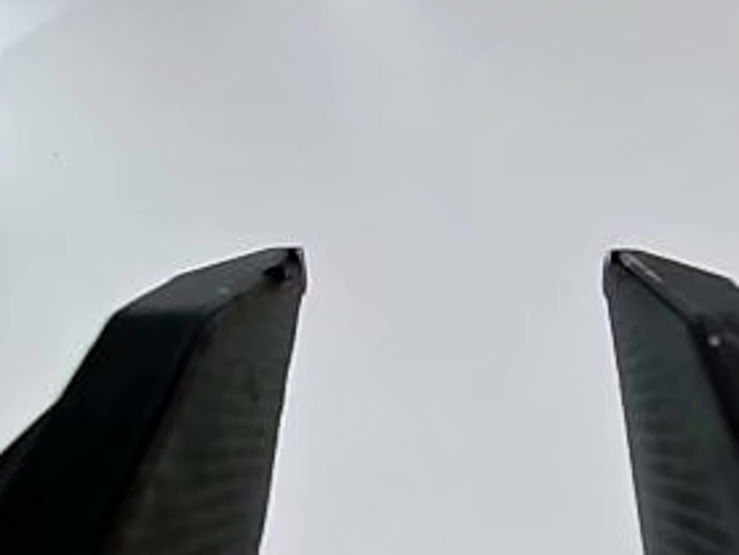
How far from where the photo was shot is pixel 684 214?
0.191 metres

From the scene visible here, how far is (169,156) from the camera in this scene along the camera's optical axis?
40.0 cm

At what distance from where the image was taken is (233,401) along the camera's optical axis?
0.080m

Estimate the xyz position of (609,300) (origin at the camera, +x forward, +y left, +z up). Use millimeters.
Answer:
(98, -30, -3)

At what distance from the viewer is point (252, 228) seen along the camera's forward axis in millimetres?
311

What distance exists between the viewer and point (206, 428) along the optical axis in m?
0.074

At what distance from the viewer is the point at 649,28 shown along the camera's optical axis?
24.5 centimetres

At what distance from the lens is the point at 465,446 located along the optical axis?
0.617 ft

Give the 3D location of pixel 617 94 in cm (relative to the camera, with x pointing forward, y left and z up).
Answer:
(23.4, -7.5, 5.5)

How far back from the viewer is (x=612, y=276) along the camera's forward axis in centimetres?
9.5

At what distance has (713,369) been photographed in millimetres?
65

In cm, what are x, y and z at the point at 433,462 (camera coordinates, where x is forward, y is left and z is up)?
(19.1, -1.5, -4.3)
